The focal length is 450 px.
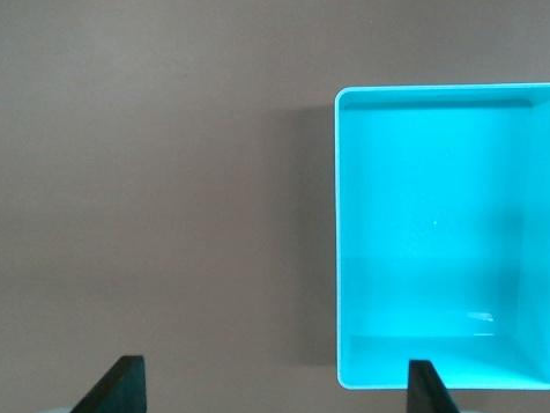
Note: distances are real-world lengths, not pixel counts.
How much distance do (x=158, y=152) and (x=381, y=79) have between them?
0.934 feet

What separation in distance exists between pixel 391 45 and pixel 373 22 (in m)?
0.033

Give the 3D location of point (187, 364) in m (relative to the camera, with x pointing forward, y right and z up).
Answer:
(0.617, -0.117, -0.215)

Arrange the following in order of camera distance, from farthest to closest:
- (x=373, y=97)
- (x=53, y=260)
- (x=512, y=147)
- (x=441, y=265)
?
(x=53, y=260), (x=441, y=265), (x=512, y=147), (x=373, y=97)

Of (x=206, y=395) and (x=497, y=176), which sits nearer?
(x=497, y=176)

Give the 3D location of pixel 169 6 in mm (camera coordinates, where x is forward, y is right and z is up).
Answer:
(530, -123, 234)

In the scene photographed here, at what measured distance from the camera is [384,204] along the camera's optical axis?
21.31 inches

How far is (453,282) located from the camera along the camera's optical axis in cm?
54.9

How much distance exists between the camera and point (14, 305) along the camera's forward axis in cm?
63.1

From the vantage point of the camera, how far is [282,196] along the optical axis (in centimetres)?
55.6

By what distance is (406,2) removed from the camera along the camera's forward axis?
19.52 inches

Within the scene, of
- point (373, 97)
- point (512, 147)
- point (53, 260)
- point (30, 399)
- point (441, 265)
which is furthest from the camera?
point (30, 399)

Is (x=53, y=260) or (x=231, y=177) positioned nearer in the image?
(x=231, y=177)

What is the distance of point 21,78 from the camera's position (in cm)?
56.9

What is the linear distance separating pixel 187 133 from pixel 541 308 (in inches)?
18.77

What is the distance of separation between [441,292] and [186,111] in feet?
1.277

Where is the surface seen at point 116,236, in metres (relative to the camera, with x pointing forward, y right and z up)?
(0.594, -0.204, -0.039)

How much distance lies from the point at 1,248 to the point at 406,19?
588 mm

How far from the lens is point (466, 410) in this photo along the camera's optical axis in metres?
0.581

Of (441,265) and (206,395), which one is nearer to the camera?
(441,265)

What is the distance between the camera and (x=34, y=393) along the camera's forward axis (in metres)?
0.654

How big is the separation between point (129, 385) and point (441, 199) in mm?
467

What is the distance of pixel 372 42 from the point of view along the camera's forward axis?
1.669 ft
